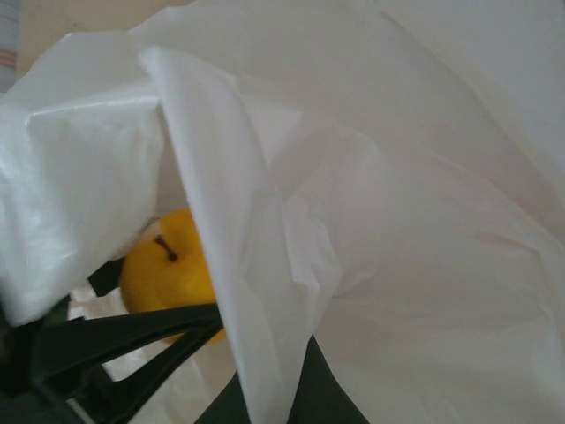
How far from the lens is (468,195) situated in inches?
7.65

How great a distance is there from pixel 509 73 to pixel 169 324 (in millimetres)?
214

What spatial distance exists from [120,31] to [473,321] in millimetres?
464

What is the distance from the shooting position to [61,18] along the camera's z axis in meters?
0.510

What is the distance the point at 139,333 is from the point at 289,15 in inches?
9.82

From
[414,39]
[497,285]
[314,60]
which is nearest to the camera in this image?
[497,285]

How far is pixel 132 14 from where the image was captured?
15.76 inches

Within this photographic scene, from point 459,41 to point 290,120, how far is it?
116 mm

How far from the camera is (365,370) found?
22.3 centimetres

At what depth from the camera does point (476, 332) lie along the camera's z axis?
190 millimetres

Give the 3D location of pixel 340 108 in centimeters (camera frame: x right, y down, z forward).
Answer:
(4.2, -7.1, 24.3)

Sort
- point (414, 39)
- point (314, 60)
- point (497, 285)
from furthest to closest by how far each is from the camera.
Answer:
point (314, 60) > point (414, 39) > point (497, 285)

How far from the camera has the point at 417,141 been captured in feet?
0.708

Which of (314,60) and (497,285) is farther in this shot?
(314,60)

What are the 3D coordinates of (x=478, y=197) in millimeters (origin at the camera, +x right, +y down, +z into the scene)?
(111, -7, 193)

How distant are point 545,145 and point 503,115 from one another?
2.6 centimetres

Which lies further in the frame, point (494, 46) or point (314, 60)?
point (314, 60)

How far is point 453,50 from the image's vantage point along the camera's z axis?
0.204 metres

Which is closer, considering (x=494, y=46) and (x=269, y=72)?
(x=494, y=46)

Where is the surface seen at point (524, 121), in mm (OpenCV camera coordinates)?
(130, -47, 184)

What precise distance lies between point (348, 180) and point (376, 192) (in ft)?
0.067

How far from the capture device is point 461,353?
7.68 inches

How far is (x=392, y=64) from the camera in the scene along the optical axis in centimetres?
22.5
